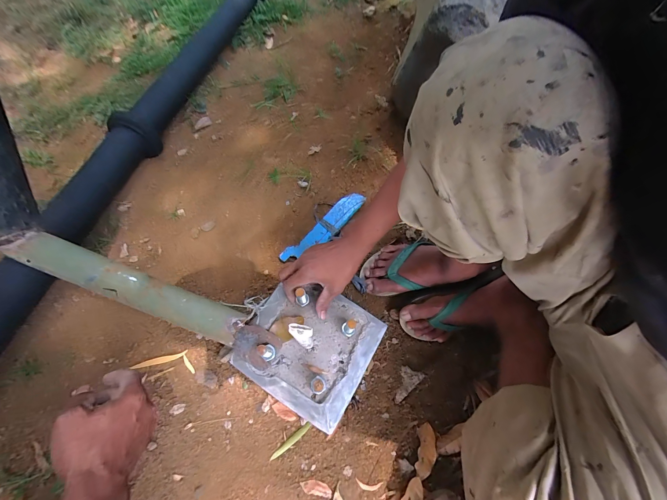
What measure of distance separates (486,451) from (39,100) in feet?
4.729

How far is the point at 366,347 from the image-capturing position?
0.478m

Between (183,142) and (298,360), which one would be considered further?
(183,142)

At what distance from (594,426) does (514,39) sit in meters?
0.387

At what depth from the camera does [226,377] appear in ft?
1.693

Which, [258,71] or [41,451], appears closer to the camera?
[41,451]

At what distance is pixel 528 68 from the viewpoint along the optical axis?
0.173 m

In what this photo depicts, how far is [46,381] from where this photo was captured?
0.523 meters

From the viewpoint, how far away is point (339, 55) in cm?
106.9

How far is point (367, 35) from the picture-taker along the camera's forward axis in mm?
1099

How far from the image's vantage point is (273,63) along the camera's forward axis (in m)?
1.033

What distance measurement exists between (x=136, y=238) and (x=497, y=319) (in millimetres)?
783

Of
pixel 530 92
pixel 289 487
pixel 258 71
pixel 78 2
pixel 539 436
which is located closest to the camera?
pixel 530 92

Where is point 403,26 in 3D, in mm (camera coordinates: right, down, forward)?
(255, -815, 1022)

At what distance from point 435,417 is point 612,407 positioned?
26.9 centimetres

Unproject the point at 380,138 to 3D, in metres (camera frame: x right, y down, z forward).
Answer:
(0.125, -0.298, 0.747)

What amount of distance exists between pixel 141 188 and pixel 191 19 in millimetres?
864

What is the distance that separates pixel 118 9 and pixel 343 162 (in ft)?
4.143

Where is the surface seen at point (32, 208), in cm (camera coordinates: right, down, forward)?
(-44.9, -6.3, 41.7)

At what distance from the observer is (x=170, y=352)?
541mm

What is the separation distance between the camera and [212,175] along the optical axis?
2.485 feet

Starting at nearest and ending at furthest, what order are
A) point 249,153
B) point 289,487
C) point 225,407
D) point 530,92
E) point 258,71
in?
point 530,92, point 289,487, point 225,407, point 249,153, point 258,71

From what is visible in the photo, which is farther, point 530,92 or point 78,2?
point 78,2
